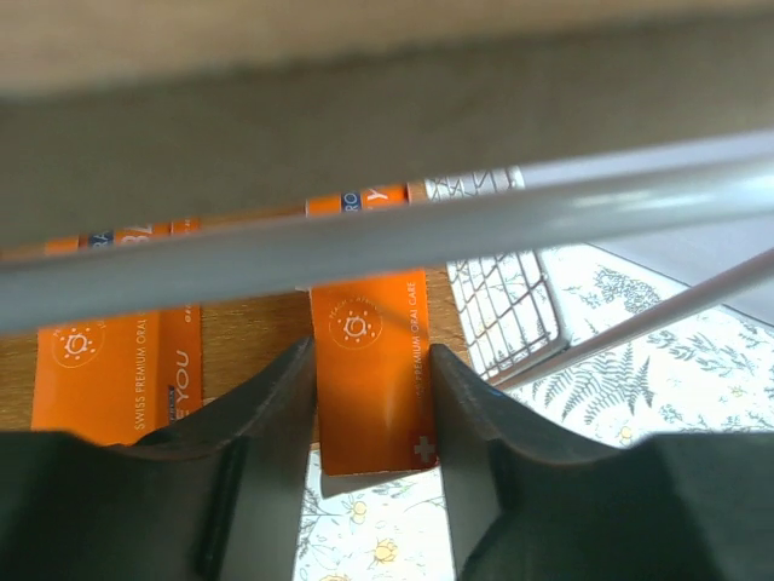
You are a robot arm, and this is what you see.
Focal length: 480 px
Question: What's the spacing between the jaw tips and the orange carton located at 371,338?
Answer: About 0.017 m.

